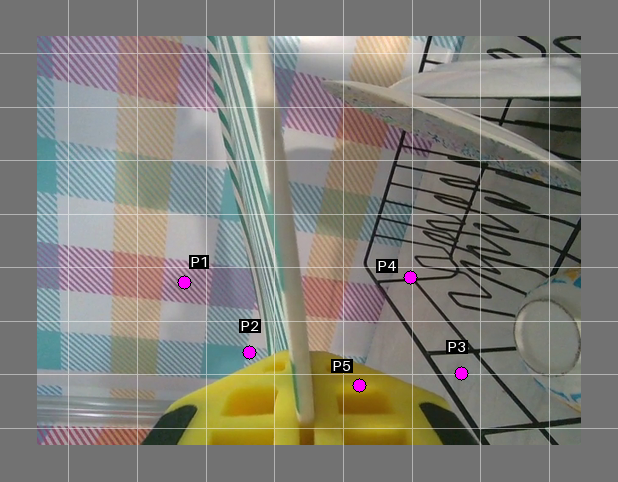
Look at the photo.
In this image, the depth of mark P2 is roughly 0.698 m.
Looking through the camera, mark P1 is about 0.627 m away.
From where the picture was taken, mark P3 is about 0.427 m away.
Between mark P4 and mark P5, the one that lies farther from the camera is mark P4.
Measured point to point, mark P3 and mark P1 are 0.482 m apart.
